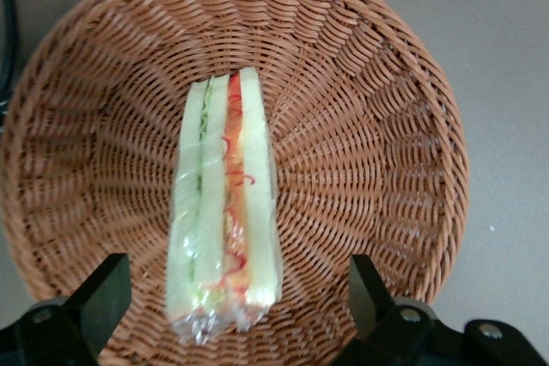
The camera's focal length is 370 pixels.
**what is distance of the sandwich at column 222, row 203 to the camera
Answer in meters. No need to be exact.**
0.18

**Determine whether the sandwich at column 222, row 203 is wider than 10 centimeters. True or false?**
false

